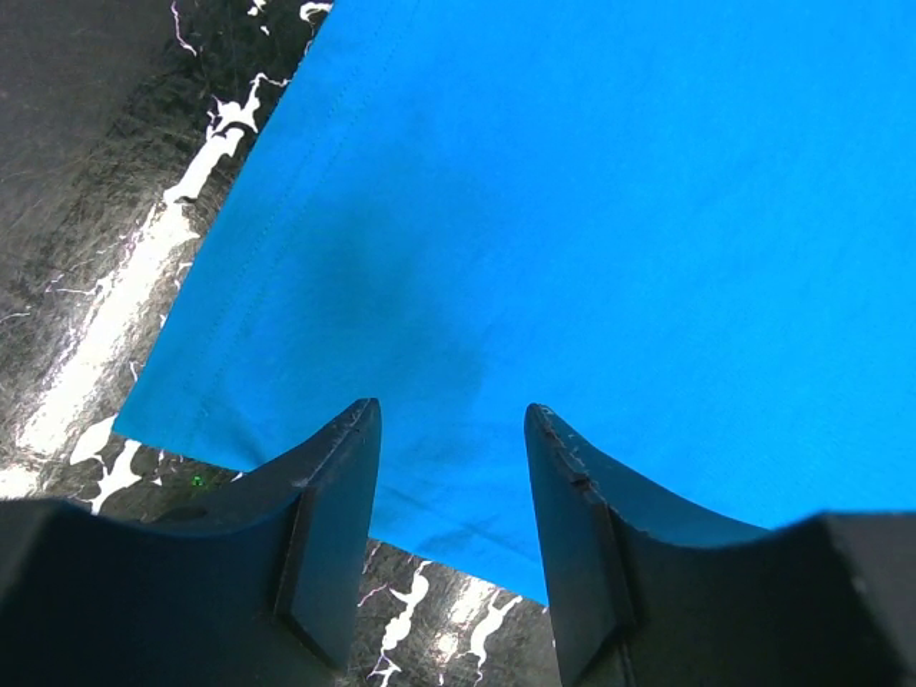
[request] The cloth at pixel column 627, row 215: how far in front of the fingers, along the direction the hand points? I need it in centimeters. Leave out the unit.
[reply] 8.3
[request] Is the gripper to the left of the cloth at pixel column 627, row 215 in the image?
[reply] Yep
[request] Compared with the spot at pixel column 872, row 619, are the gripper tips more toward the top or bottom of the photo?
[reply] Top
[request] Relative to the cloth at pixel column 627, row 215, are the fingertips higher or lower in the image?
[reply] Lower
